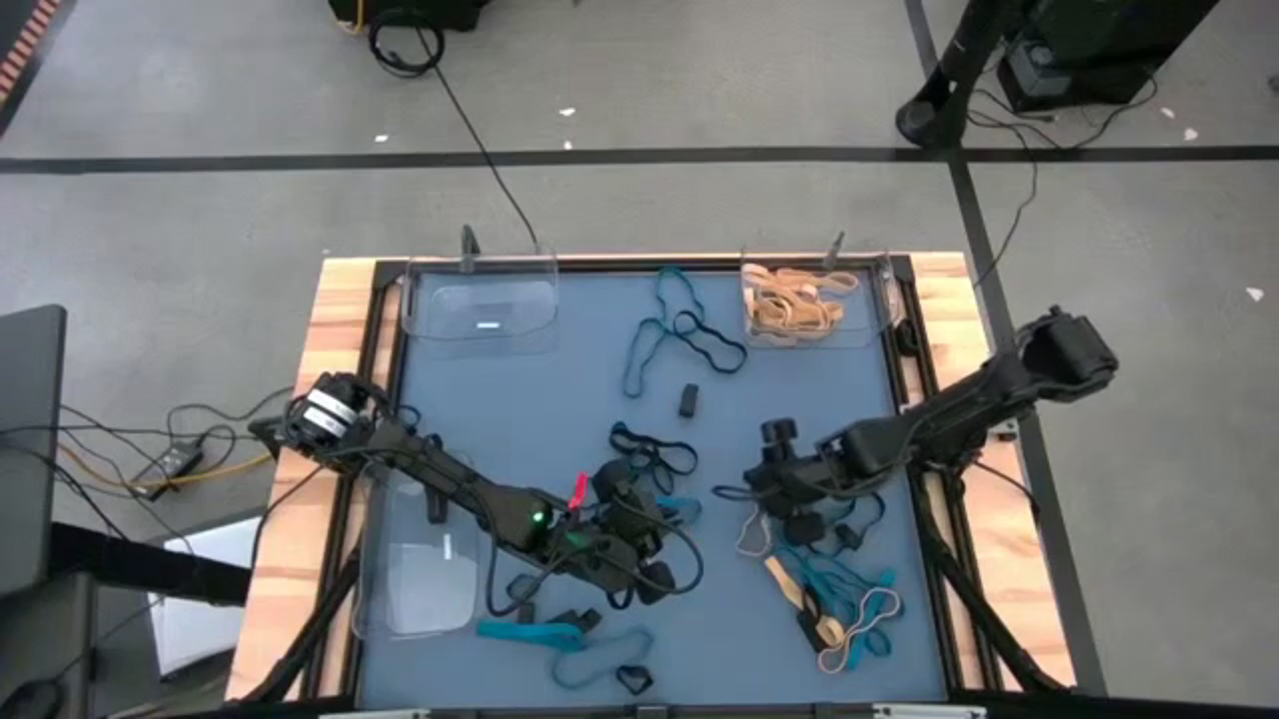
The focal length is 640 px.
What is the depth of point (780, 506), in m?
0.82
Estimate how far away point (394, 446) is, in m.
0.66
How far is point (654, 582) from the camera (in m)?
0.79
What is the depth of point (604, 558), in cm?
70.5
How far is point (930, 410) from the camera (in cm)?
73.7
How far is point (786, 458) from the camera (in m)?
0.95
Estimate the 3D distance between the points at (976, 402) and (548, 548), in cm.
50.6
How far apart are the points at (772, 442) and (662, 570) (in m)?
0.26
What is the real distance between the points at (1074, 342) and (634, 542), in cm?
54.4
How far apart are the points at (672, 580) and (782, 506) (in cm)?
16.8
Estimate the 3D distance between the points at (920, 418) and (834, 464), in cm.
12.2
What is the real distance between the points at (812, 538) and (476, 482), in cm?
49.5
